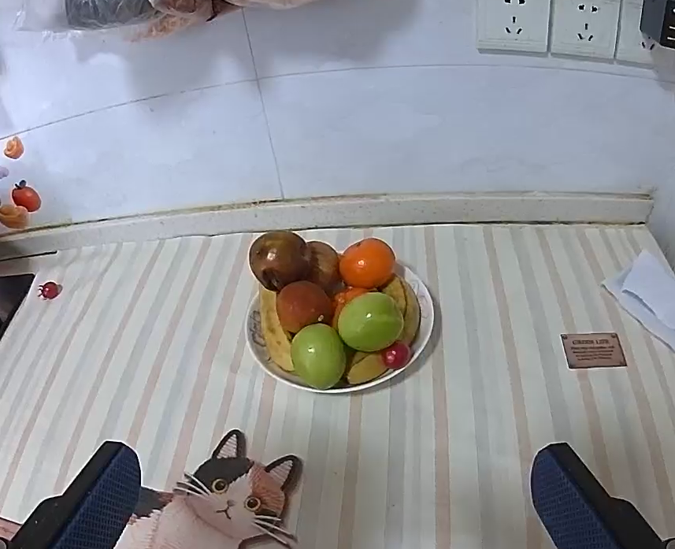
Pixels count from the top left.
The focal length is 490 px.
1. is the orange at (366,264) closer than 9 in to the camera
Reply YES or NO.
NO
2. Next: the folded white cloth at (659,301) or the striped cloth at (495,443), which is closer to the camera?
The striped cloth is closer.
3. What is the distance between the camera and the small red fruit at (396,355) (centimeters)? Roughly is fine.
The small red fruit at (396,355) sits about 46 cm away.
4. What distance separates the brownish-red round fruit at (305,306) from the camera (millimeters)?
About 478 mm from the camera.
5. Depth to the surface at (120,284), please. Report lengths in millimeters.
About 669 mm from the camera.
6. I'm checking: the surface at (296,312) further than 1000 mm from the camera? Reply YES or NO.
NO
